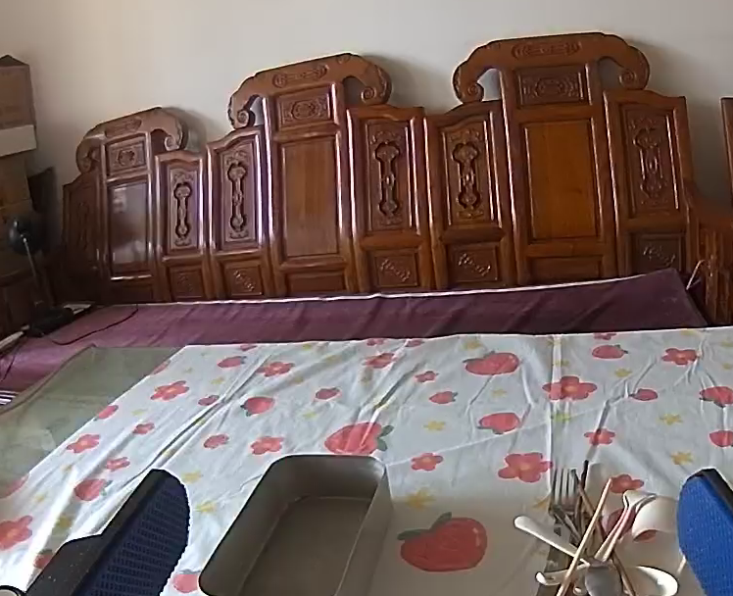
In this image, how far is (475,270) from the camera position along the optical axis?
62.25 inches

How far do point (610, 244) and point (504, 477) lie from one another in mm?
1033

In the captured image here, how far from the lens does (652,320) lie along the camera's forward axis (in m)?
1.162

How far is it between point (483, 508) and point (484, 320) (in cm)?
79.6

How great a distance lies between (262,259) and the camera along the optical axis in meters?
1.808

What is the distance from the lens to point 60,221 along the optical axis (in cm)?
212.9

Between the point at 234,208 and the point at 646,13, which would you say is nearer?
the point at 646,13

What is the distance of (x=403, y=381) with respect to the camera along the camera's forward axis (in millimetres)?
852

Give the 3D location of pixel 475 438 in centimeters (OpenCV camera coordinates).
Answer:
(12.4, 16.2, 67.5)

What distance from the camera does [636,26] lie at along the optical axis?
1375mm

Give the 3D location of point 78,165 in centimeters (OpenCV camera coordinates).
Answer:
(-108.9, -49.6, 205.4)

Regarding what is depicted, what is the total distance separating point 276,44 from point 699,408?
5.169 feet

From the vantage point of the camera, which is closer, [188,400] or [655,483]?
[655,483]

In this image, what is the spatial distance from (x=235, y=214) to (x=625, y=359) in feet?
4.391

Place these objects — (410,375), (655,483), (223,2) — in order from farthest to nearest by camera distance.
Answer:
(223,2)
(410,375)
(655,483)

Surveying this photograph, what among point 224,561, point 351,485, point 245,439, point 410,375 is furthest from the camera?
point 410,375

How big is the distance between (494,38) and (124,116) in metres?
1.277

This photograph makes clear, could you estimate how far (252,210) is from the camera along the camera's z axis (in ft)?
5.937

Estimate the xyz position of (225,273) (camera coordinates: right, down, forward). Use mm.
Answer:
(-441, -78, 1856)

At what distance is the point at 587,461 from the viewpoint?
0.589 m

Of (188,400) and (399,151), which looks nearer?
(188,400)

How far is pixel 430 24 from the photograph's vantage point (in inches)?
61.59

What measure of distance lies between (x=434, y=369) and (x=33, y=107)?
2.126m
